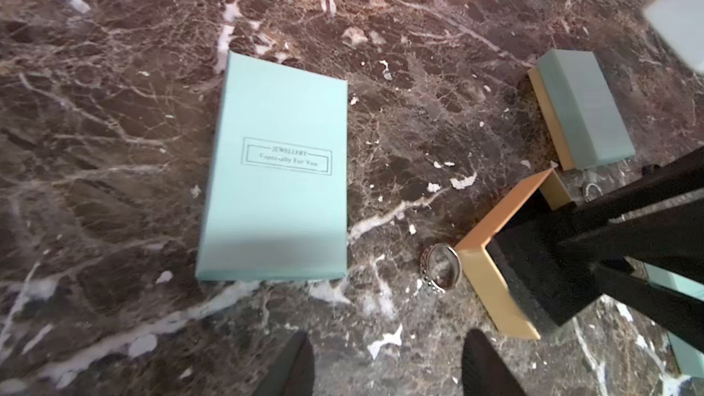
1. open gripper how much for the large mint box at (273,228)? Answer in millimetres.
50 millimetres
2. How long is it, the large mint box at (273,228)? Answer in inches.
3.1 inches, roughly.
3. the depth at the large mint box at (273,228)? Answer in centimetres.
It's 12.9 centimetres away.
